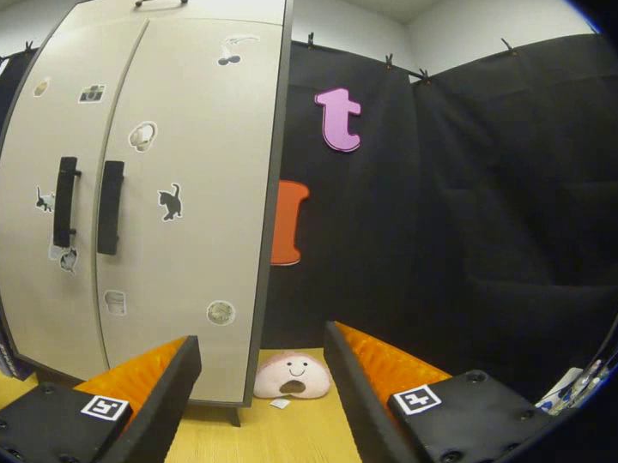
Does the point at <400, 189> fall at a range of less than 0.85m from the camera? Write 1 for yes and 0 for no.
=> 0
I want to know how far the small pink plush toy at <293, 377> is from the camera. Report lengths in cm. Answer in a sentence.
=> The camera is separated from the small pink plush toy at <293, 377> by 63.0cm.
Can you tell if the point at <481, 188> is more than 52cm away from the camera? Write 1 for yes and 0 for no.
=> 1
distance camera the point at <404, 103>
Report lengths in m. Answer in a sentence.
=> The point at <404, 103> has a depth from the camera of 1.070m.
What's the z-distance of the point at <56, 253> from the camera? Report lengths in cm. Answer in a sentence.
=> Along the camera's viewing axis, the point at <56, 253> is 29.8cm out.
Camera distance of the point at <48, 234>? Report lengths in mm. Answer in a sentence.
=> The point at <48, 234> is at a depth of 291mm.
